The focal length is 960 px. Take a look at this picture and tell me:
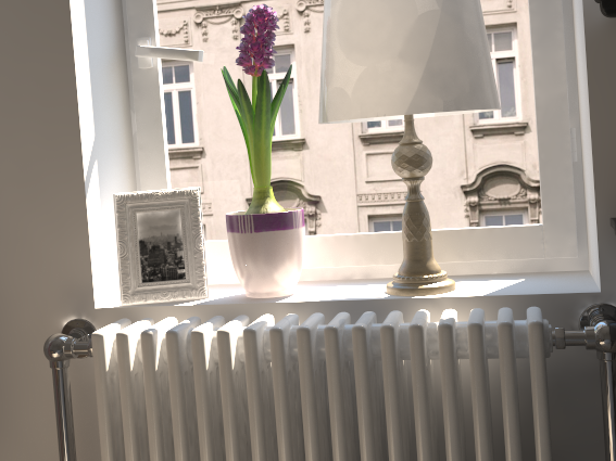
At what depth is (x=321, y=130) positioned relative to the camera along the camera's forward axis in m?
2.02

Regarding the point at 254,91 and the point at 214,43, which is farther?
the point at 214,43

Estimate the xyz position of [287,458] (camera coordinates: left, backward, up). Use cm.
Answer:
(4, -167, -39)

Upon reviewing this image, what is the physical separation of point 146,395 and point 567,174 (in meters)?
0.92

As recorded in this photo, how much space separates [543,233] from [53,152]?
3.24 ft

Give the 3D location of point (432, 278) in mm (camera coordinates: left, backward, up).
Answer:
(-230, -1794, -87)

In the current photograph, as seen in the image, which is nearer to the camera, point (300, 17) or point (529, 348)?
point (529, 348)

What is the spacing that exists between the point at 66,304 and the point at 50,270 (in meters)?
0.08

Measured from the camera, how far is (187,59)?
200 centimetres

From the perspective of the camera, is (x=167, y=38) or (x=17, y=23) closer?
(x=17, y=23)

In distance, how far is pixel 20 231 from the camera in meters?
1.91

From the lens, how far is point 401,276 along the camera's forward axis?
1814 mm

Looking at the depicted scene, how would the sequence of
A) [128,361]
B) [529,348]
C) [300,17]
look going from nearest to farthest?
[529,348] < [128,361] < [300,17]

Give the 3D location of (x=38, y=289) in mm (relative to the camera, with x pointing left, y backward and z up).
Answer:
(543, -1912, -118)

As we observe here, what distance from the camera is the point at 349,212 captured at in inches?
79.7

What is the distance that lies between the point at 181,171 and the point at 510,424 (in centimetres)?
90

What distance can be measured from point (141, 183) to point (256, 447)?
0.70 metres

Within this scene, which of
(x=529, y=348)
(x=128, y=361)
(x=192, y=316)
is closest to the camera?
(x=529, y=348)

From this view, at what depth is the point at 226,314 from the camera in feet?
6.02

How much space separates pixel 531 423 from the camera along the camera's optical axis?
1.74 metres

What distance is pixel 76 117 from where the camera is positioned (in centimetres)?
186

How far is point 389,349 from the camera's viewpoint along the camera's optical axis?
1.61 meters

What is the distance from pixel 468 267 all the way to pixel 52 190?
2.82 feet
